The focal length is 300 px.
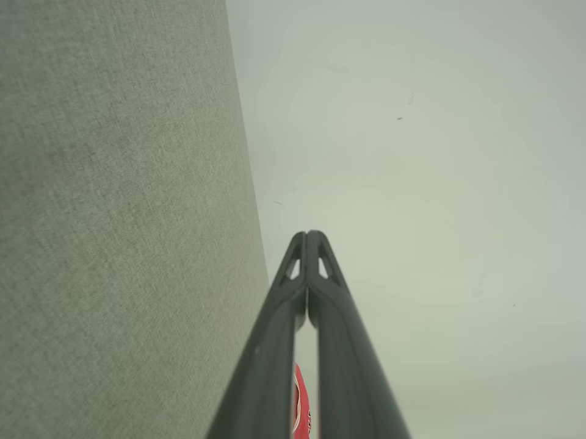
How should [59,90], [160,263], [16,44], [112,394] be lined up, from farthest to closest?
[160,263]
[112,394]
[59,90]
[16,44]

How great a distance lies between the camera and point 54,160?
145mm

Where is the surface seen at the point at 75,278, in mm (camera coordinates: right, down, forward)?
(-115, 31, 155)

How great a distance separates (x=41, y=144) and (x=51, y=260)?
0.181 ft

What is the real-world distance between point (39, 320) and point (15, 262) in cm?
3.0

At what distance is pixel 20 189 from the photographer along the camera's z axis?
13.0 centimetres

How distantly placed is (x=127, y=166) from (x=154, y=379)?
155 mm

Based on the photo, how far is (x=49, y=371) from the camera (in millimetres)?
139

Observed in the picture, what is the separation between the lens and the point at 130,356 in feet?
0.628

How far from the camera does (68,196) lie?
152 millimetres

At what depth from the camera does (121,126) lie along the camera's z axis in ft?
0.621

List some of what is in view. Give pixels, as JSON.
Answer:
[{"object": "garment", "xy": [299, 399]}]

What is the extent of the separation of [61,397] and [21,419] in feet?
0.065

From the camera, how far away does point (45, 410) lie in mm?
136

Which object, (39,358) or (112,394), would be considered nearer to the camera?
(39,358)

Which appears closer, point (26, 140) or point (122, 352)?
point (26, 140)

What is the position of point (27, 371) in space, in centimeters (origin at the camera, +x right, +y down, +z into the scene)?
(-12.1, 6.9, 12.9)

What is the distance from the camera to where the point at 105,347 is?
0.172 m
